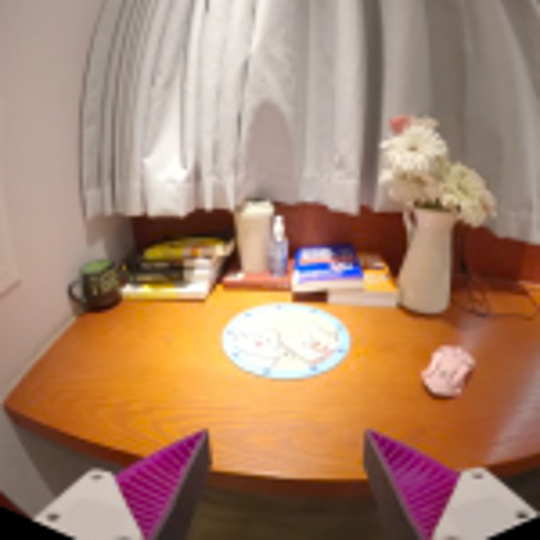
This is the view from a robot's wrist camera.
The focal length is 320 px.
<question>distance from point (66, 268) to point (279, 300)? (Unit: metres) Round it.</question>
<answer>0.48 metres</answer>
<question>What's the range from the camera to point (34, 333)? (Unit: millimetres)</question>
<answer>481 millimetres</answer>
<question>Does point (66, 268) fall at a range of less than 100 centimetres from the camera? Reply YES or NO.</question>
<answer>YES</answer>
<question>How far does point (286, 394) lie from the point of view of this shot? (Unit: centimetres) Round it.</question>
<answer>41 centimetres</answer>
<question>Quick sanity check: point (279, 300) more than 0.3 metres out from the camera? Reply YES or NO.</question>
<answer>YES</answer>
